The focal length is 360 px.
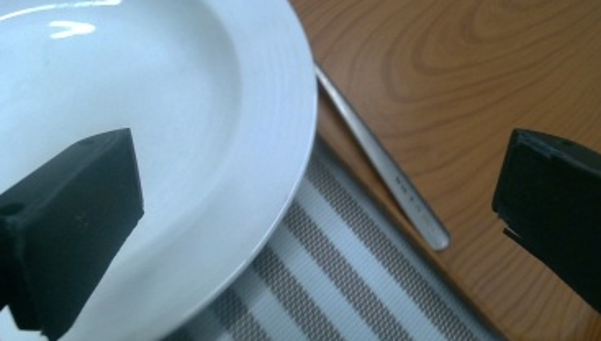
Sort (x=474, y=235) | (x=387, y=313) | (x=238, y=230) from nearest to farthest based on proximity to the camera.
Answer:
(x=238, y=230) → (x=387, y=313) → (x=474, y=235)

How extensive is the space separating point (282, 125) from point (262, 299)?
7.1cm

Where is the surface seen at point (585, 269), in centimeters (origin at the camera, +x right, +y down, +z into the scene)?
(5.6, 1.9, 7.0)

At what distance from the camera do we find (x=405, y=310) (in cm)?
15.2

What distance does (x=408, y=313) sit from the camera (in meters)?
0.15

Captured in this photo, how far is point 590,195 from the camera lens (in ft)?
0.22

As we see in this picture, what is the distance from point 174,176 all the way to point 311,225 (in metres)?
0.06

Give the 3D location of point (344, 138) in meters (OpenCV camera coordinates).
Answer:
(0.022, -0.016, 0.177)

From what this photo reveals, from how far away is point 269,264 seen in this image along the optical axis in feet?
0.49

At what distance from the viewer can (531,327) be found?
0.16m

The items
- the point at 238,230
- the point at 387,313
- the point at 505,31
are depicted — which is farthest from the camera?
the point at 505,31

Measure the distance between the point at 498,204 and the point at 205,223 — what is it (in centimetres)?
9.0

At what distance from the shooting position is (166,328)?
0.10 m

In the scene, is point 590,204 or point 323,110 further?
point 323,110

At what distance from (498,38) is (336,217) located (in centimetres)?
16.3

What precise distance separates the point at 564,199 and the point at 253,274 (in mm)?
111

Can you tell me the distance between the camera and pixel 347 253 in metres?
0.16

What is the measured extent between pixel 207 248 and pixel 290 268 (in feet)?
0.15

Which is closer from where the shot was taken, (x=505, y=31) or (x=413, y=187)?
(x=413, y=187)

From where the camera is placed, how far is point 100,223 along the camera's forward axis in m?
0.07

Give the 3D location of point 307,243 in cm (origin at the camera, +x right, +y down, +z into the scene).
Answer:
(0.3, 3.2, 15.6)

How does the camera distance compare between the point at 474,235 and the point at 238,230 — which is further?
the point at 474,235

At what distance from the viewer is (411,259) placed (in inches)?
6.37
